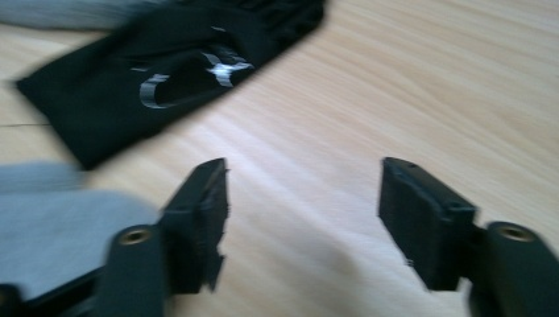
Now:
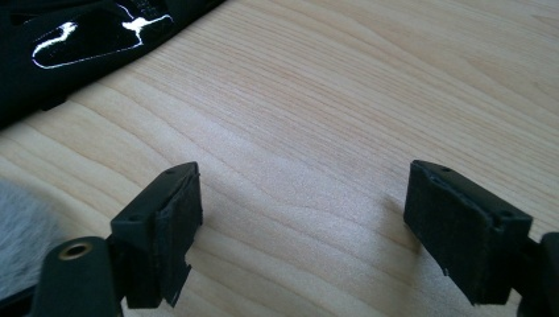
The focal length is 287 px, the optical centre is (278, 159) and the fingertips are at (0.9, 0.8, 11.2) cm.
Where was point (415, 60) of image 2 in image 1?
[453, 112]
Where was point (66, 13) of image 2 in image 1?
[165, 60]
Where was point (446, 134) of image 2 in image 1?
[478, 180]
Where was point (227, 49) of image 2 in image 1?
[295, 94]
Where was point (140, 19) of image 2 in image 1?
[220, 65]
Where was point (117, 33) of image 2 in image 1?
[205, 78]
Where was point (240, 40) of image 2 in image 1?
[305, 87]
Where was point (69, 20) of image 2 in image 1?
[167, 66]
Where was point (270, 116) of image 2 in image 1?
[329, 155]
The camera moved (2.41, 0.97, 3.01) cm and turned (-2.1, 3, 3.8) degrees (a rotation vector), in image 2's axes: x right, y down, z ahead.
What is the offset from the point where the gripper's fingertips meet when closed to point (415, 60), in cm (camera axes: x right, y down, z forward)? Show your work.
Match in image 1: (453, 112)
Lens distortion: small
Corrected for the turn = (453, 112) rotated by (2.1, -3, -3.8) degrees = (430, 92)
Shift in y = 92 − 60 = 32 px
Pixels from centre = 92 − 159 = -67 px
Depth = (focal length × move down − pixels from centre × move ahead) ÷ shift = (287 × 0.97 − (-67) × 3.01) ÷ 32 = (278.39 − (-201.67)) ÷ 32 = 480.06 ÷ 32 = 15.0 cm
Right of the camera = (x − centre x) × depth ÷ focal length = (415 − 278) × 15.0 ÷ 287 = 7.2 cm
Down from the camera = (y − centre y) × depth ÷ focal length = (60 − 159) × 15.0 ÷ 287 = -5.2 cm
From the fingertips = (right, down, depth) − fingertips = (7.2, -5.2, 15.0) − (0.9, 0.8, 11.2) = (6.3, -6.0, 3.8) cm
Would closing now pinch that exact spot? no
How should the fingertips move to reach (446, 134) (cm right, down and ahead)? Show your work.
Match in image 1: (478, 180)
Lens distortion: small
Corrected for the turn = (478, 180) rotated by (2.1, -3, -3.8) degrees = (457, 157)
Shift in y = 157 − 134 = 23 px
Pixels from centre = 157 − 159 = -2 px
Depth = (focal length × move down − pixels from centre × move ahead) ÷ shift = (287 × 0.97 − (-2) × 3.01) ÷ 23 = (278.39 − (-6.02)) ÷ 23 = 284.41 ÷ 23 = 12.4 cm
Right of the camera = (x − centre x) × depth ÷ focal length = (446 − 278) × 12.4 ÷ 287 = 7.3 cm
Down from the camera = (y − centre y) × depth ÷ focal length = (134 − 159) × 12.4 ÷ 287 = -1.1 cm
From the fingertips = (right, down, depth) − fingertips = (7.3, -1.1, 12.4) − (0.9, 0.8, 11.2) = (6.4, -1.9, 1.2) cm
Would closing now pinch that exact spot? no
